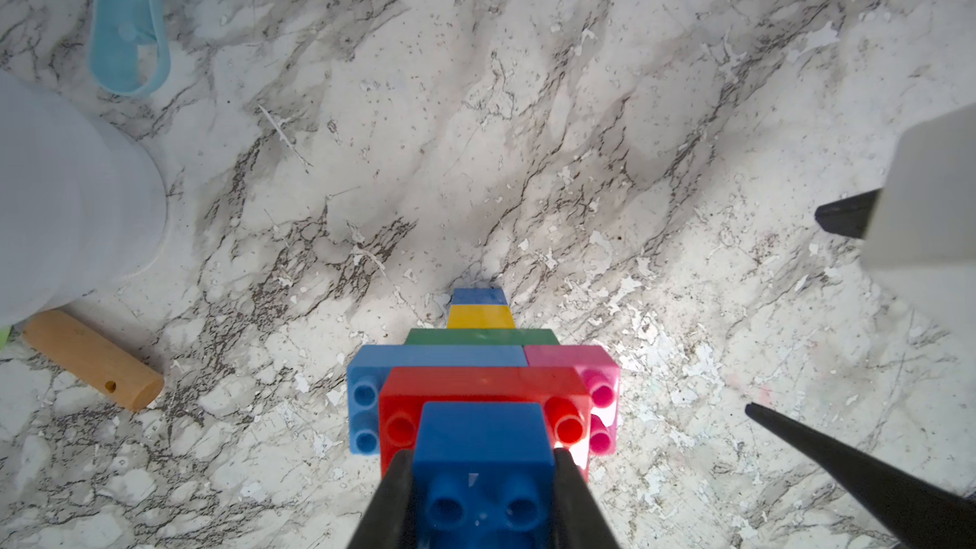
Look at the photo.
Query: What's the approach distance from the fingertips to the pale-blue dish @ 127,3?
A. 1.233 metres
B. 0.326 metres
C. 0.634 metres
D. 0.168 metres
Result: D. 0.168 metres
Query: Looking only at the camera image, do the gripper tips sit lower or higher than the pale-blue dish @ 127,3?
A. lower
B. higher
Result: A. lower
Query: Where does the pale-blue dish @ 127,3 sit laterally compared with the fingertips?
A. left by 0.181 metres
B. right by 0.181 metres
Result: A. left by 0.181 metres
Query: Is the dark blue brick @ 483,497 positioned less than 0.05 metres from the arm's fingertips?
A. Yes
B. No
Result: A. Yes
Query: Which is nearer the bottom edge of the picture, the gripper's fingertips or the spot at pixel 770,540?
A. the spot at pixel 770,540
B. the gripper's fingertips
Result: A. the spot at pixel 770,540
